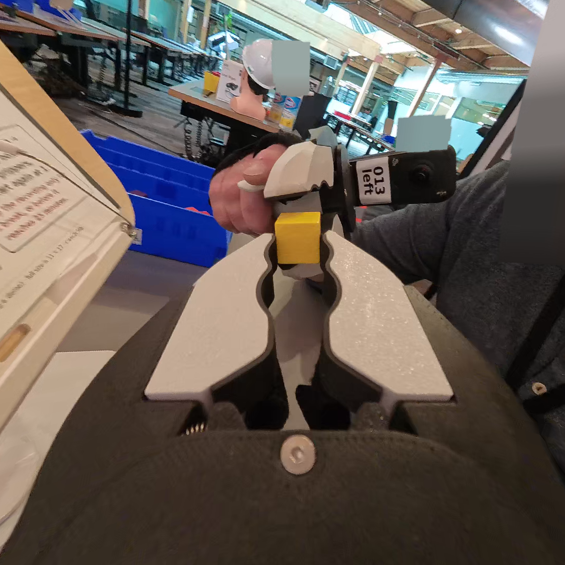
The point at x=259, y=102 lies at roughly 1.561 m from the camera.
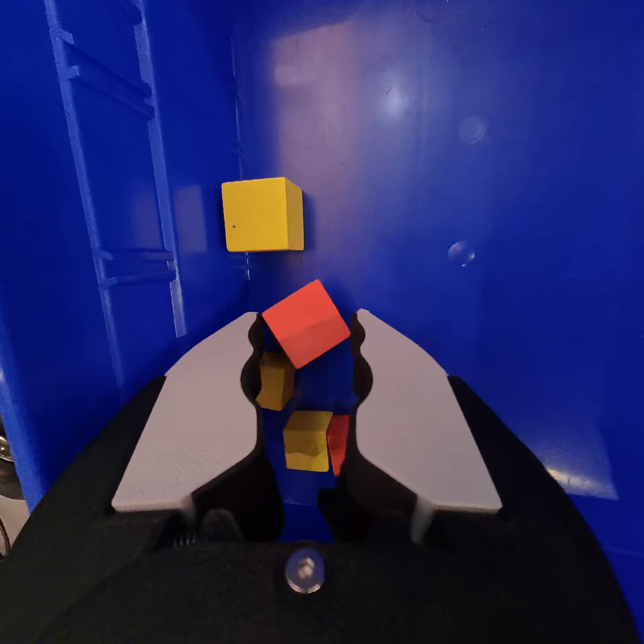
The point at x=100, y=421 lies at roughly 0.083 m from the camera.
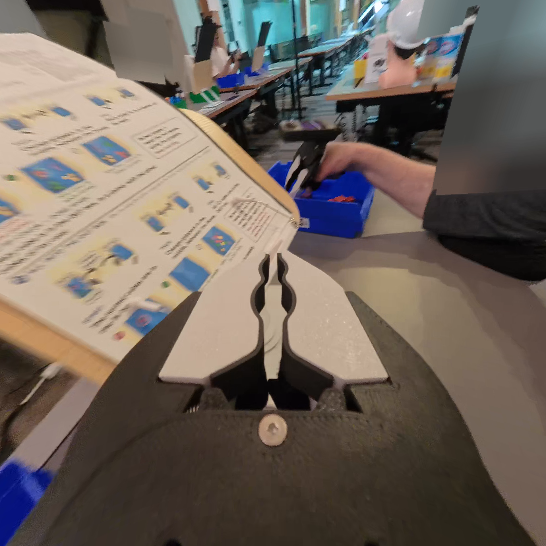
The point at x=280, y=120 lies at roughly 3.907 m from the camera.
